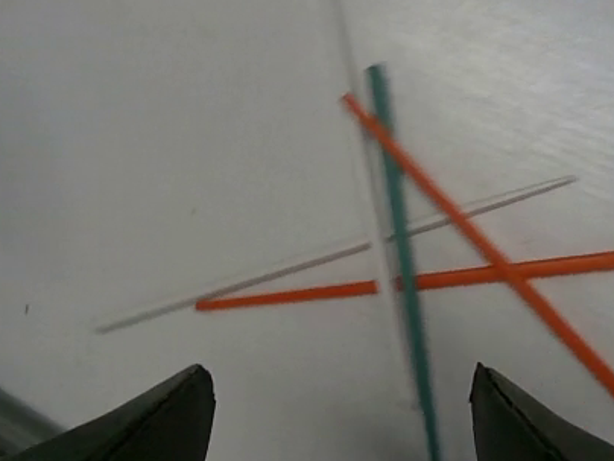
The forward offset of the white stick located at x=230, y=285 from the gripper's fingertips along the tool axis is 10 centimeters.
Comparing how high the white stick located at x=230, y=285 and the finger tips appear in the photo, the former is higher.
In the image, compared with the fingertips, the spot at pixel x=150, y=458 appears lower.
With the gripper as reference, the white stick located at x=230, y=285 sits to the left.
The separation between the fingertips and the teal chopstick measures 15 centimeters.
